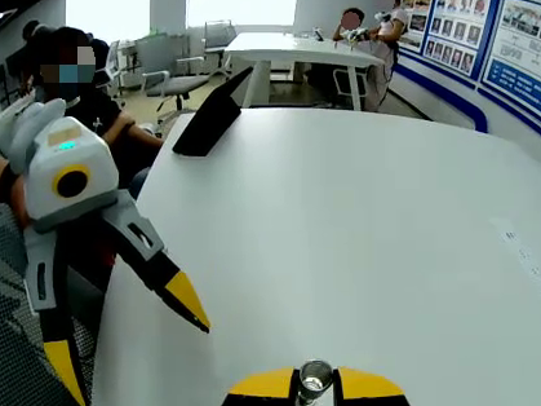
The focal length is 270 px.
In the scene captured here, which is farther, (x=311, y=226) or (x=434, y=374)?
(x=311, y=226)

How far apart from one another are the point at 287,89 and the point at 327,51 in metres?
1.400

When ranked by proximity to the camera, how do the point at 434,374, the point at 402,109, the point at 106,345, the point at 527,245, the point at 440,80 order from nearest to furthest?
the point at 434,374 < the point at 106,345 < the point at 527,245 < the point at 440,80 < the point at 402,109

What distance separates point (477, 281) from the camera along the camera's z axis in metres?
0.263

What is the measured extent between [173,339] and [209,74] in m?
4.273

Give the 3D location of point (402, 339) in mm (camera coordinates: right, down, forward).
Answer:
(125, 131, 217)

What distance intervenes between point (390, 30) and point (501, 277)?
2375 mm

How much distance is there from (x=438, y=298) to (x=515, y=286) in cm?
15.0

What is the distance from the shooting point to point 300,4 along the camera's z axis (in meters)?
3.237

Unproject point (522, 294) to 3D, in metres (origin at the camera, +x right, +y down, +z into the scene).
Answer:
(0.342, 0.115, 0.238)

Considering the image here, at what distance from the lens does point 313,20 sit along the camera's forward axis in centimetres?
339.0

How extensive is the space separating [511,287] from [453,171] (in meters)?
0.296

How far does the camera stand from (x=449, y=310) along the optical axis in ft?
0.772

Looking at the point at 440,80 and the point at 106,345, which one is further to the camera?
the point at 440,80

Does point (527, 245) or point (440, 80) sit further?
point (440, 80)

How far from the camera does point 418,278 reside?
273mm

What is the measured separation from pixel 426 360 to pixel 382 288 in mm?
92

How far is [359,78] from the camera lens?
6.914 ft

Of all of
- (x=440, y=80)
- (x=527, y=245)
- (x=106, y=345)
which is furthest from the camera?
(x=440, y=80)

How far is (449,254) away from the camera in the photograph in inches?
11.87

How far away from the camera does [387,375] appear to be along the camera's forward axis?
7.49 inches

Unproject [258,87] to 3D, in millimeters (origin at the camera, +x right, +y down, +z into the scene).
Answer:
(-126, -973, 2155)

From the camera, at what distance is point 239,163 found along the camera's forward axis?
18.03 inches
